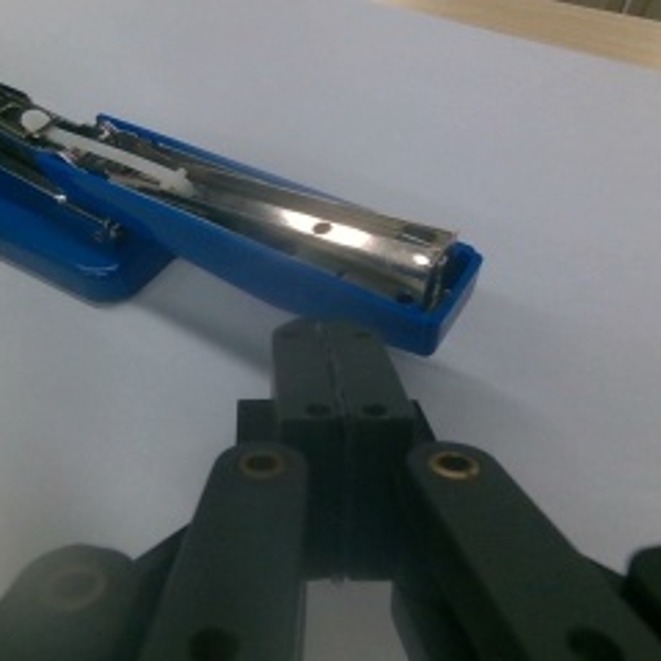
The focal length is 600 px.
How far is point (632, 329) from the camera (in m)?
0.15
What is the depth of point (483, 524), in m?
0.06
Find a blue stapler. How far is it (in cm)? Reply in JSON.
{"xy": [89, 199], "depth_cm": 15.8}
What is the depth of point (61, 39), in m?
0.27
